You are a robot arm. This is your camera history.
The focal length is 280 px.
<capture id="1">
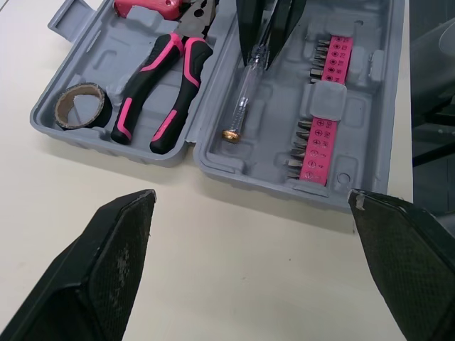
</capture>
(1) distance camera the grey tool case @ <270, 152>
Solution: around 18.7 centimetres
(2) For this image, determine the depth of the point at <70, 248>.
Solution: around 6.2 centimetres
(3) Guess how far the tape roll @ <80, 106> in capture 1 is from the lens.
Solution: around 21.2 centimetres
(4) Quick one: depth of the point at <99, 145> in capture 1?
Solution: around 18.8 centimetres
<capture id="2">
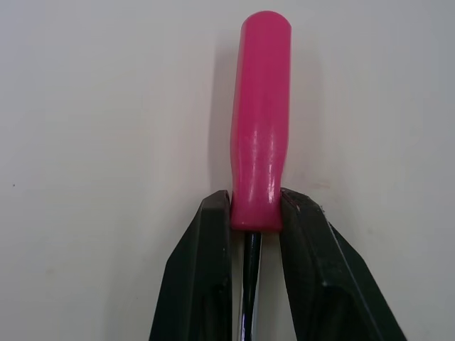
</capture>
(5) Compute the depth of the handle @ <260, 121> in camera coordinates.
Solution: around 9.3 centimetres
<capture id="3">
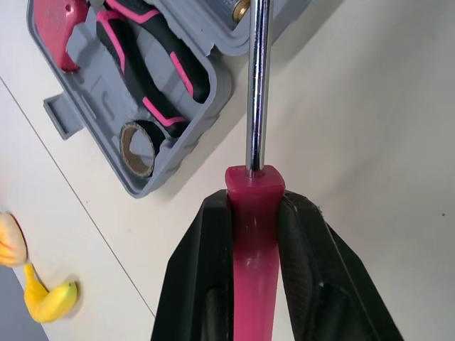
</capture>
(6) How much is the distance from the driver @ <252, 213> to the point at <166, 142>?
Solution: around 11.1 centimetres
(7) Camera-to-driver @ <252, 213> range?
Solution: around 8.8 centimetres
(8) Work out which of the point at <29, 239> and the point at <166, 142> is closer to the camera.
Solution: the point at <166, 142>
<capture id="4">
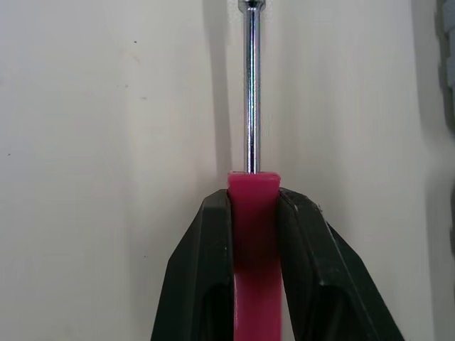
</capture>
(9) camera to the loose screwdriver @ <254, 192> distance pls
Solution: around 8.7 centimetres
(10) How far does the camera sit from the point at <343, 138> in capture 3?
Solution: around 13.3 centimetres
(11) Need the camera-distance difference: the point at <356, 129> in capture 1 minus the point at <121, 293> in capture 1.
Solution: around 12.8 centimetres
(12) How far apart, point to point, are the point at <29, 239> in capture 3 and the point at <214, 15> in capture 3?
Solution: around 53.9 centimetres
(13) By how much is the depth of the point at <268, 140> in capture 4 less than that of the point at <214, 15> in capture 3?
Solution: 2.6 centimetres
